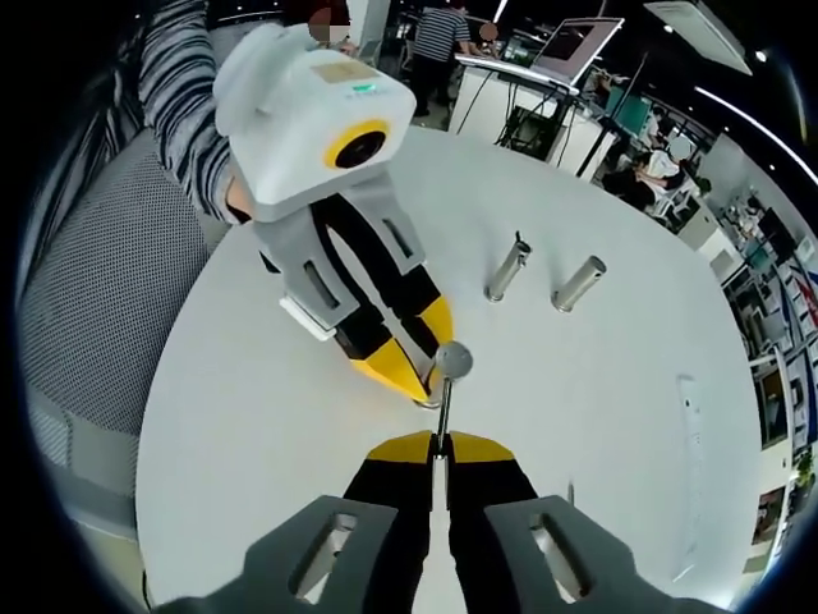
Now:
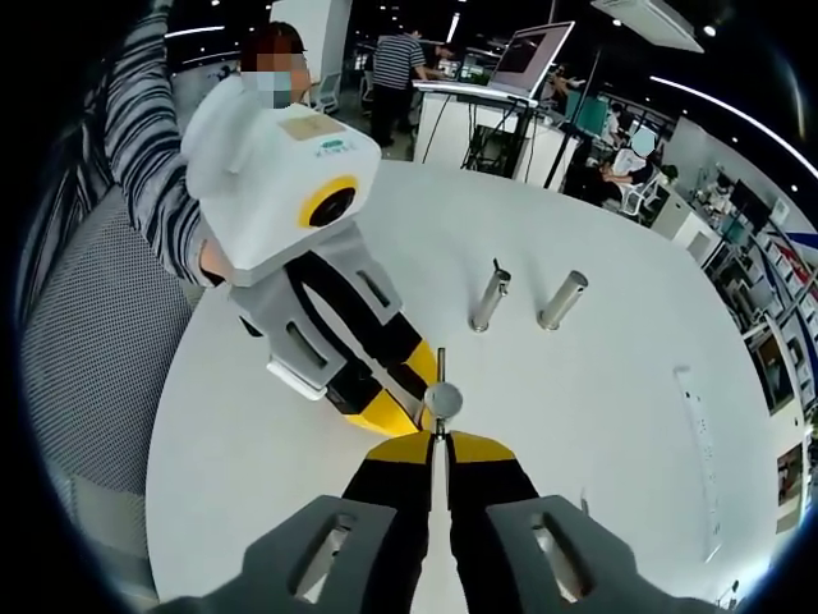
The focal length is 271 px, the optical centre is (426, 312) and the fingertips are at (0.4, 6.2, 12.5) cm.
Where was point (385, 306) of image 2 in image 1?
[407, 256]
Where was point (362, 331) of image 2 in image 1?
[380, 279]
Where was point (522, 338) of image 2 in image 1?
[534, 314]
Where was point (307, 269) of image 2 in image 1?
[332, 211]
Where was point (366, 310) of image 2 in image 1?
[387, 258]
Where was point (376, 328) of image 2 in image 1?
[395, 277]
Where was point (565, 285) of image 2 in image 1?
[583, 268]
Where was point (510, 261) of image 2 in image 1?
[532, 239]
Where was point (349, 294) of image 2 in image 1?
[372, 241]
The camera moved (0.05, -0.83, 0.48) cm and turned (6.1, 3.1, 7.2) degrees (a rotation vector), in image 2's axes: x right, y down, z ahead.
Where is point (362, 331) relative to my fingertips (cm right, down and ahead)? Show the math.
Same point in image 1: (380, 279)
Lens distortion: too large to triangulate
Estimated depth ≈ 15.2 cm
Right of the camera = (x - centre x) * depth / focal length = (362 - 426) * 15.2 / 271 = -3.6 cm
Down from the camera = (y - centre y) * depth / focal length = (331 - 312) * 15.2 / 271 = 1.1 cm
Offset = (right, down, depth) - fingertips = (-3.6, 1.1, 15.2) - (0.4, 6.2, 12.5) = (-4.0, -5.1, 2.7) cm
Between the fingers? no
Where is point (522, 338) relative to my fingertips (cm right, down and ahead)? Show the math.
Same point in image 1: (534, 314)
Lens distortion: small
Corrected for the turn = (534, 314) rotated by (-6.1, -3.1, -7.2) degrees = (519, 330)
Parallax in y = 330 - 338 = -8 px, too small to triangulate
Estimated depth ≈ 23.9 cm
Right of the camera ≈ 8.9 cm
Down from the camera ≈ 2.4 cm
Offset = (right, down, depth) - fingertips = (8.9, 2.4, 23.9) - (0.4, 6.2, 12.5) = (8.5, -3.8, 11.4) cm
Between the fingers? no
